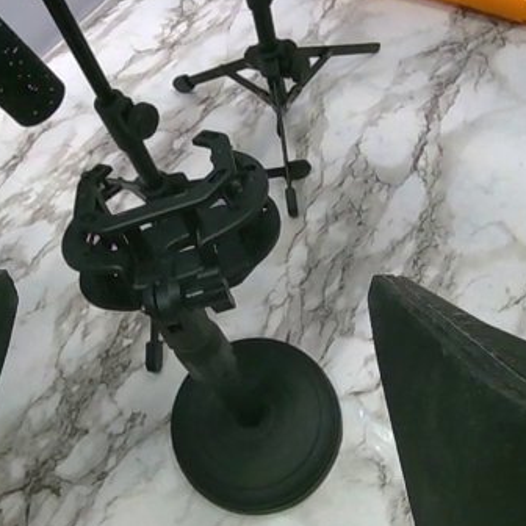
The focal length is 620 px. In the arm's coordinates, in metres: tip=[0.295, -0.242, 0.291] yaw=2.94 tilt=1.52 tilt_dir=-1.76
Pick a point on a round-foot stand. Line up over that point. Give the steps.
Round-foot stand: pixel (254, 470)
Going straight down, the gripper lands at: (322, 514)
Offset right in the image: about -0.038 m
Offset up in the image: about 0.024 m
Image right, in the arm's axes = (cos(yaw), sin(yaw)) = (cos(2.94), sin(2.94)) = (-0.980, 0.200)
Image up, in the arm's axes = (-sin(yaw), cos(yaw)) = (-0.200, -0.980)
Move = offset right * image right + offset up * image up = -0.038 * (-0.980, 0.200) + 0.024 * (-0.200, -0.980) = (0.032, -0.031) m
Target = tip + move = (0.295, -0.242) + (0.032, -0.031) = (0.327, -0.273) m
Length of the move = sqrt(0.032^2 + (-0.031)^2) = 0.045 m
Lined up before moving (within 0.02 m)? 0.045 >= 0.02, so no
